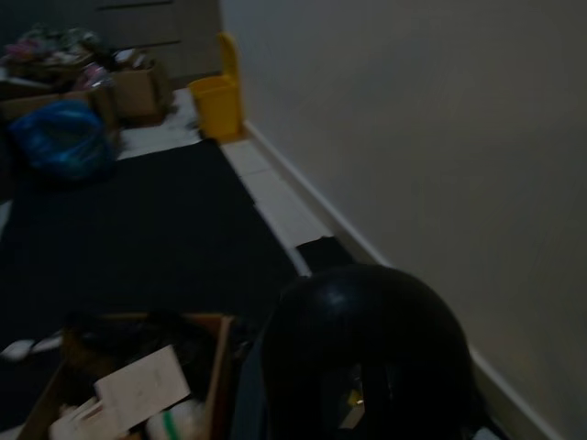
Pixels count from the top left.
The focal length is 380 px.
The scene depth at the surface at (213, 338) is 70.3 cm.
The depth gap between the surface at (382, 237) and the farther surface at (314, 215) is 31.9 cm.
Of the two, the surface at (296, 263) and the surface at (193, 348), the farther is the surface at (296, 263).
